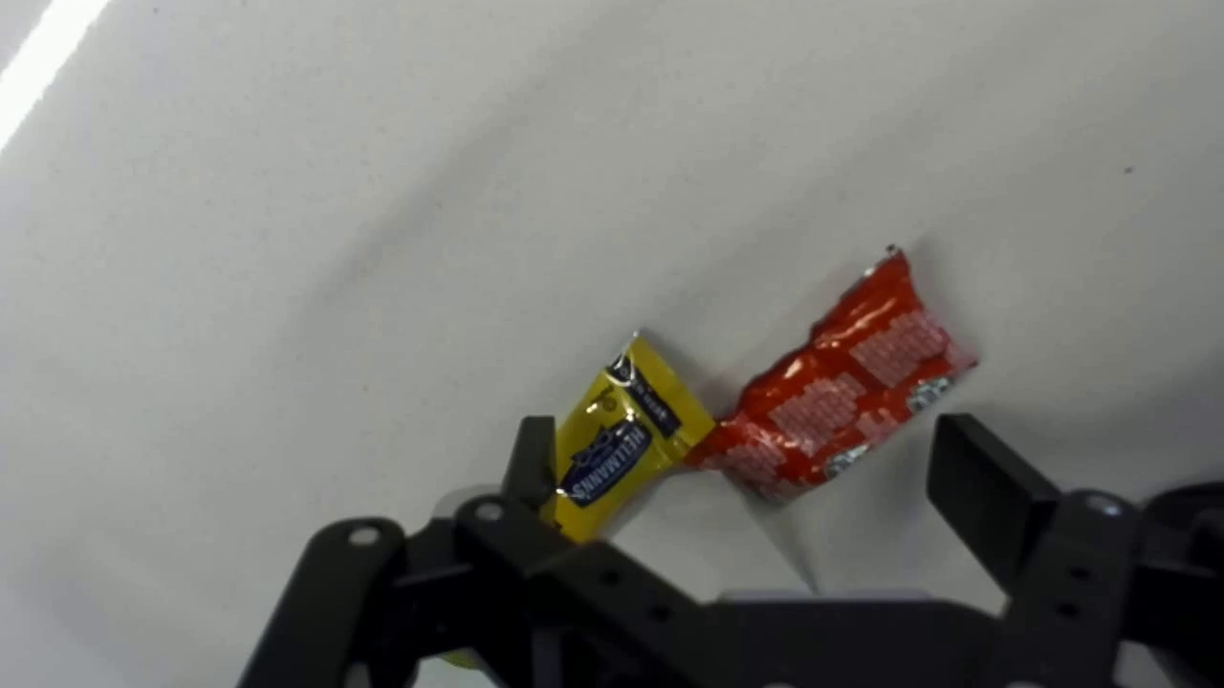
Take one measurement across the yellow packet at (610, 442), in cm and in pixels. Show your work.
Actual size ≈ 2.5 cm
Opposite edges: (575, 408), (650, 480)
Size in the image = √((650 - 575)² + (480 - 408)²) = 104 px
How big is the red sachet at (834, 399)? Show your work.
Actual size ≈ 5.6 cm
Opposite edges: (747, 484), (926, 311)
Size in the image = √((926 - 747)² + (484 - 311)²) = 249 px
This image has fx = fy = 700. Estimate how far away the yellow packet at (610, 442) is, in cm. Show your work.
Distance from the camera = focal length × actual size / size in the image = 700 × 2.5 / 104 = 16.8 cm
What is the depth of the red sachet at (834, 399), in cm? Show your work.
Distance from the camera = focal length × actual size / size in the image = 700 × 5.6 / 249 = 15.7 cm
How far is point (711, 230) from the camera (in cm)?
15.4
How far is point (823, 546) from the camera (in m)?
0.18
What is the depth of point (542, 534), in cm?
10.8
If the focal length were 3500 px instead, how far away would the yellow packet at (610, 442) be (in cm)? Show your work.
Distance from the camera = focal length × actual size / size in the image = 3500 × 2.5 / 104 = 84.1 cm
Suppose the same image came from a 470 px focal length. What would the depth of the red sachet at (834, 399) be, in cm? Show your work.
Distance from the camera = focal length × actual size / size in the image = 470 × 5.6 / 249 = 10.6 cm
